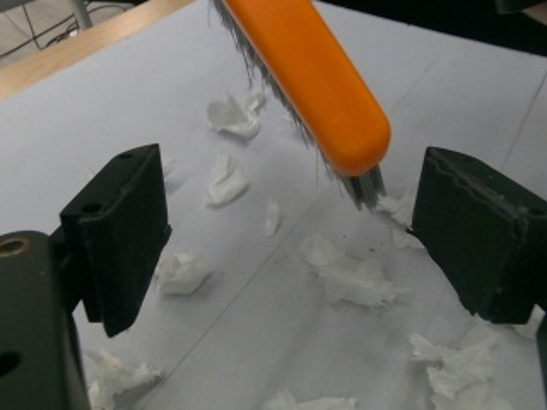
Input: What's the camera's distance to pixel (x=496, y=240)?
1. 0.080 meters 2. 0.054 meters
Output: 1.
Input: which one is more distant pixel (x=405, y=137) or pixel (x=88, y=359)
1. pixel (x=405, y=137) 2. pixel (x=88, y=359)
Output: 1.
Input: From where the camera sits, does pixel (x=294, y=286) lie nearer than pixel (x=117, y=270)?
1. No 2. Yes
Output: 1.
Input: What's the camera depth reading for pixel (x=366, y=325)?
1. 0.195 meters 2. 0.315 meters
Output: 1.
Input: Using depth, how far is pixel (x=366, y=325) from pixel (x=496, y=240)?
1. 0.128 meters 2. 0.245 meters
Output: 1.
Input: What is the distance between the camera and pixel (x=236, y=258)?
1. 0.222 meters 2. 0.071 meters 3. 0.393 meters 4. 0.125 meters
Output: 1.
